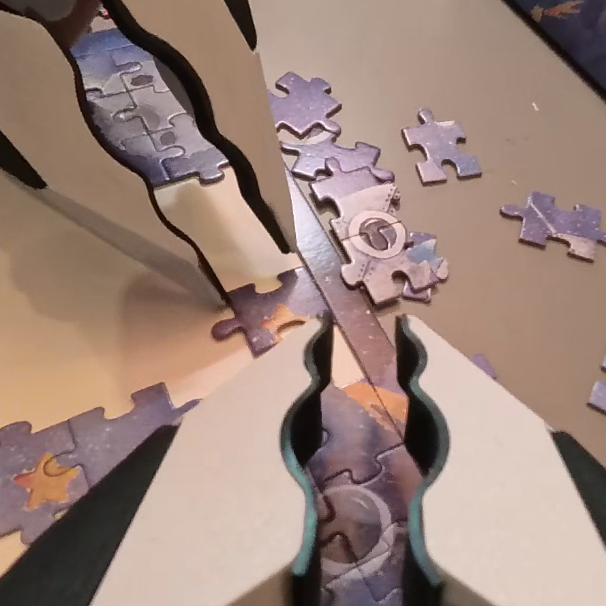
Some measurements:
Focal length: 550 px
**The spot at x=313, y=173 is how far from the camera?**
About 23.8 centimetres

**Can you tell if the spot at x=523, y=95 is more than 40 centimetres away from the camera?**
No

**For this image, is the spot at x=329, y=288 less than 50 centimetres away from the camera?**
Yes

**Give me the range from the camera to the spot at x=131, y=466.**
About 8.7 centimetres

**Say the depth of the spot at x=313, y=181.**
About 23.7 centimetres

